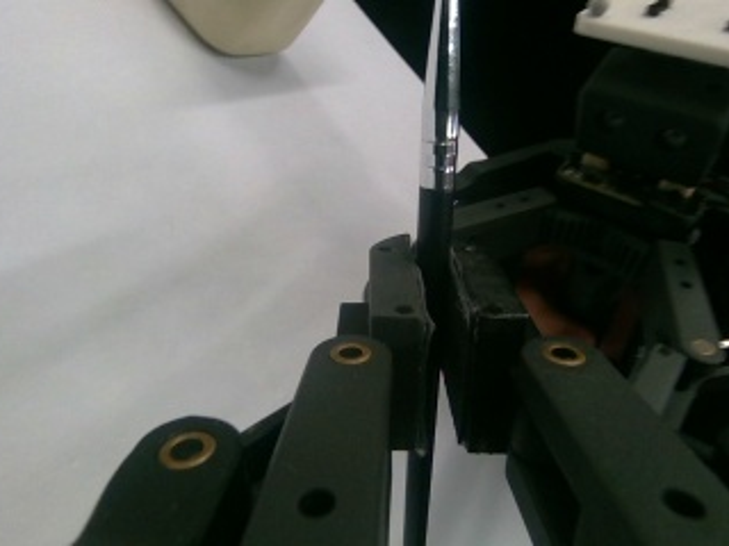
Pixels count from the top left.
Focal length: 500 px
- estimated depth of the spot at (698,362): 12.2 cm
- distance from the spot at (431,123) to the spot at (99,260): 14.2 cm
- the spot at (431,123) depth estimate: 9.3 cm
- the spot at (187,28) distance from viewpoint: 28.7 cm
- measured distance the spot at (351,146) to the spot at (35,406): 24.6 cm
- the spot at (351,146) depth value: 33.9 cm
- camera range to the spot at (35,406): 14.5 cm
